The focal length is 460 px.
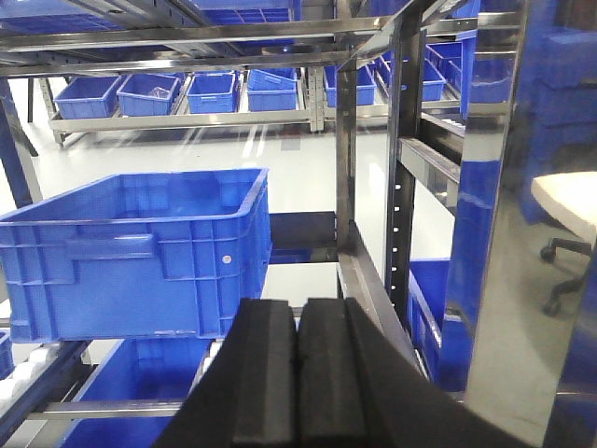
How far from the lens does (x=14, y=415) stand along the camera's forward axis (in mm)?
541

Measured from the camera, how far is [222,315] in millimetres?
583

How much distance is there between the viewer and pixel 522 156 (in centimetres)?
20.4

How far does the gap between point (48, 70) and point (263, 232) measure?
1.528 feet

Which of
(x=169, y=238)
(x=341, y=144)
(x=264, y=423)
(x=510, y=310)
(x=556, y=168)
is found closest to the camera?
(x=264, y=423)

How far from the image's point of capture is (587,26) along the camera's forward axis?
0.182 m

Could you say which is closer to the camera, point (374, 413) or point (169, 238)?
point (374, 413)

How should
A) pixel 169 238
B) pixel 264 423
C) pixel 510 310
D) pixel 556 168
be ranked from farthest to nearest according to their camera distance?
pixel 169 238, pixel 510 310, pixel 556 168, pixel 264 423

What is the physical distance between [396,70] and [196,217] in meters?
0.510

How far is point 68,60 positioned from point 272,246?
0.463 m

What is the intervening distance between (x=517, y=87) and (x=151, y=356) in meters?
0.904

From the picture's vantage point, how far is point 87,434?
0.938 metres

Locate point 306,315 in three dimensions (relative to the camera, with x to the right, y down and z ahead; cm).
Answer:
(0.2, 2.5, 10.7)

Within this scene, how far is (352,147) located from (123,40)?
43.2cm

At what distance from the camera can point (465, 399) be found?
0.875 feet

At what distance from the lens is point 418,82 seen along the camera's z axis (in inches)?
34.02

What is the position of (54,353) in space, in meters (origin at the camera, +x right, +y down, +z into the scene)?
(-0.310, 0.184, 0.594)

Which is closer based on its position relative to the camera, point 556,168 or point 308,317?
point 308,317

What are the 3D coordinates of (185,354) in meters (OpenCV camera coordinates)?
(-0.226, 0.292, 0.930)

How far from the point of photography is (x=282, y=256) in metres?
0.875

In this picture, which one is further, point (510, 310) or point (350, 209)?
point (350, 209)

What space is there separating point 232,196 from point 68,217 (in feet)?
1.041

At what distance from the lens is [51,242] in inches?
22.24
